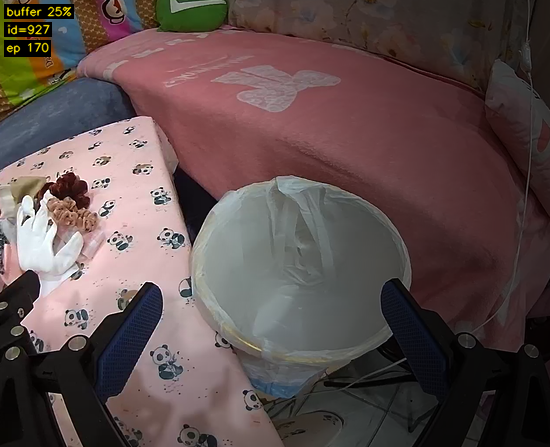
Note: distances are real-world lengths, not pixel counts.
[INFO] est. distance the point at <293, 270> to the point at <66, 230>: 15 inches.
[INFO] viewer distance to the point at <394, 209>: 14 inches.
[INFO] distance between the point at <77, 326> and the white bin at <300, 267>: 15 inches.
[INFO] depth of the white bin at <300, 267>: 19 inches.
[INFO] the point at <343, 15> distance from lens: 29 inches.
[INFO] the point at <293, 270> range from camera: 20 inches.
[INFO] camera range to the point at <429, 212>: 13 inches.
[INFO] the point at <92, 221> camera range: 11 inches.
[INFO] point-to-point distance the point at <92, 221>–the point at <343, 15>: 39 inches.
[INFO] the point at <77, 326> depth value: 9 inches.
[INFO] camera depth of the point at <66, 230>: 10 inches.
